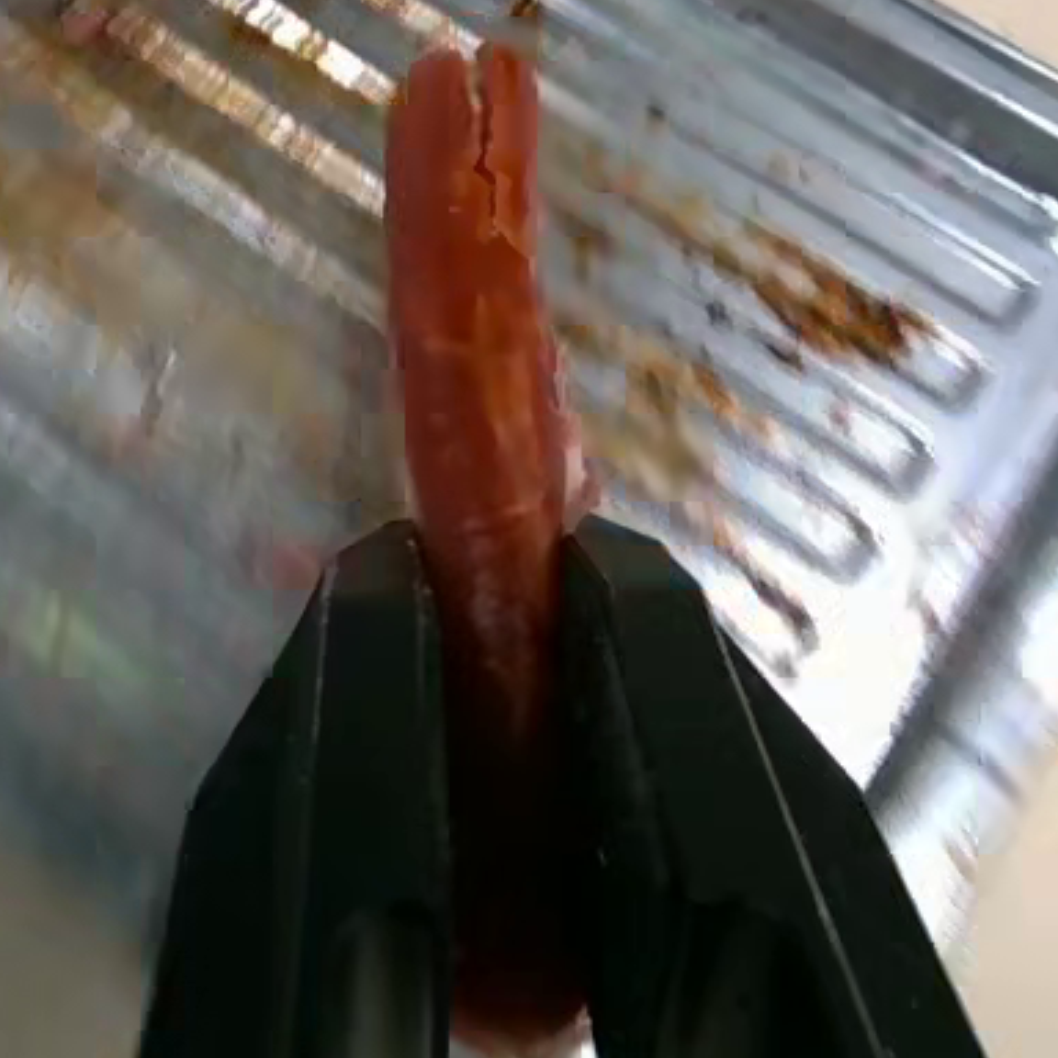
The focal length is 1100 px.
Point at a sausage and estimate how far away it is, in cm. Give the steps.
Position in the image: (480, 376)
Opposite edges: (450, 50), (546, 1040)
Size in the image = √((546 − 450)² + (1040 − 50)²) = 995 px
Real size ≈ 8.4 cm
Distance from the camera = focal length × real size ÷ size in the image = 1100 × 8.4 ÷ 995 = 9.3 cm
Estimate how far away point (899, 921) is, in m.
0.06
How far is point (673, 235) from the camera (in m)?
0.14
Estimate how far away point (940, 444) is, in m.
0.13
